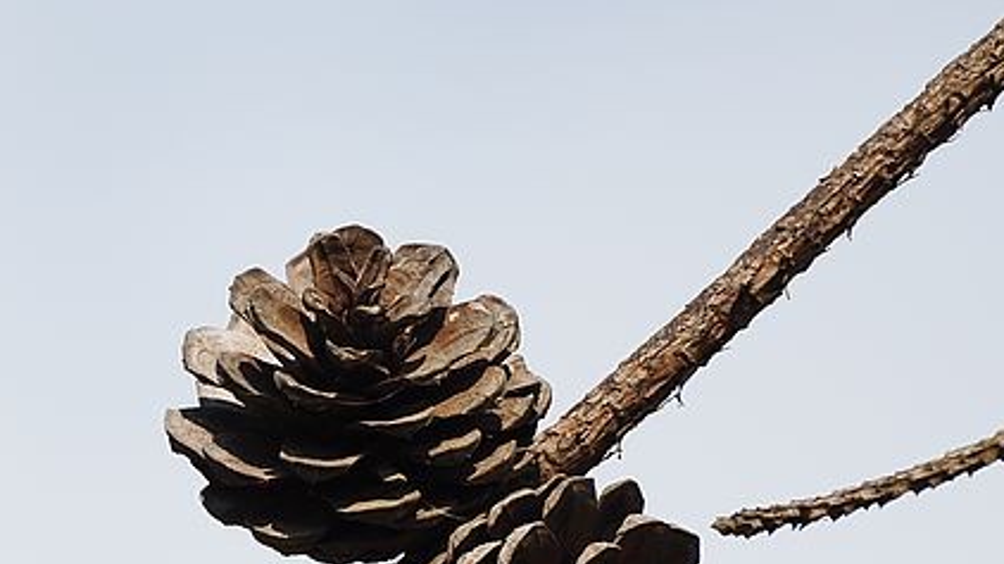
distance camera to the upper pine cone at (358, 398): 51cm
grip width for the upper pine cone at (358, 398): 5cm
